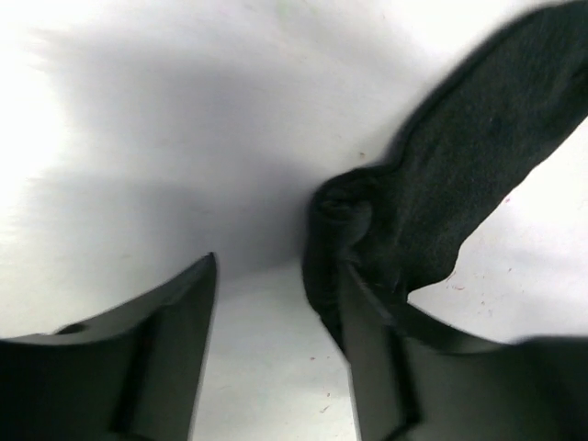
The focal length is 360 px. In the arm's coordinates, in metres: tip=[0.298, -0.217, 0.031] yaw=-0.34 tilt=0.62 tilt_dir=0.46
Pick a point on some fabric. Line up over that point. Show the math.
Fabric: pixel (399, 216)
Going straight down, the gripper lands at: (259, 242)
Error right in the picture ≈ 0.072 m
Error up in the picture ≈ 0.004 m
Picture right, in the arm's axes = (cos(yaw), sin(yaw)) = (cos(-0.34), sin(-0.34)) = (0.943, -0.333)
Picture up, in the arm's axes = (-sin(yaw), cos(yaw)) = (0.333, 0.943)
Move = error right × picture right + error up × picture up = 0.072 × (0.943, -0.333) + 0.004 × (0.333, 0.943) = (0.069, -0.020) m
New position = tip + move = (0.298, -0.217) + (0.069, -0.020) = (0.367, -0.237) m
Length of the move = √(0.069² + (-0.020)²) = 0.072 m
Lined up to begin with (within 0.02 m)? 0.072 ≥ 0.02, so no
